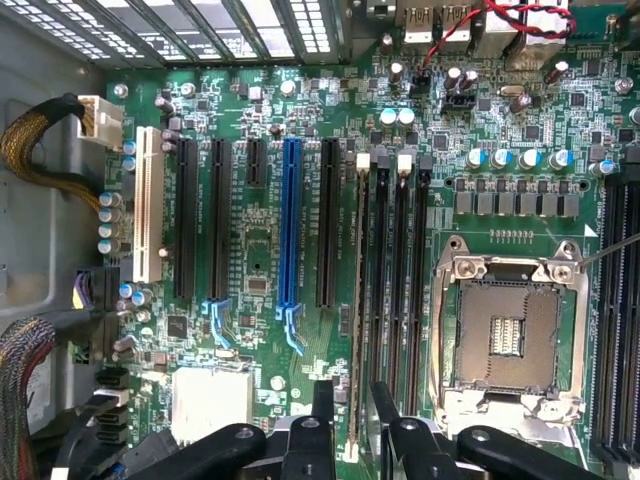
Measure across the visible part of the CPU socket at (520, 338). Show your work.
Physical size ≈ 7.8 cm
Endpoints: (431, 334), (585, 342)
Size in pixels = √((585 − 431)² + (342 − 334)²) = 154 px
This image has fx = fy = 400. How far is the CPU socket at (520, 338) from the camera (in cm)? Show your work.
Depth = focal length × physical size ÷ size in pixels = 400 × 7.8 ÷ 154 = 20.3 cm
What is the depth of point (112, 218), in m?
0.23
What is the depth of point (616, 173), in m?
0.19
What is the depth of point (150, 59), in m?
0.22
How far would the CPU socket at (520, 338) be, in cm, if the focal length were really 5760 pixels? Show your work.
Depth = focal length × physical size ÷ size in pixels = 5760 × 7.8 ÷ 154 = 291.7 cm
